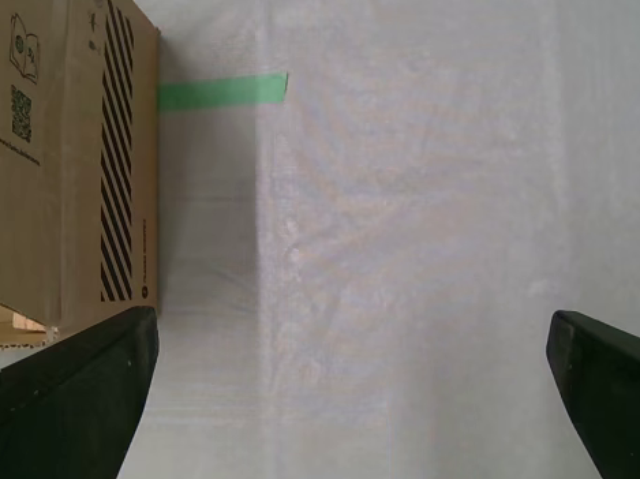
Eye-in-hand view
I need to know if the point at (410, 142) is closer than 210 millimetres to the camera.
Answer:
no
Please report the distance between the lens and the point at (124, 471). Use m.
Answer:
0.335
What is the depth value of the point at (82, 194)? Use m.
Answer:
0.251
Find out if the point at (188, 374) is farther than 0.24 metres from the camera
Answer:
yes
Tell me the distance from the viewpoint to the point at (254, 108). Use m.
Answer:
0.344
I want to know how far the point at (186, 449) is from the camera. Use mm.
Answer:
332
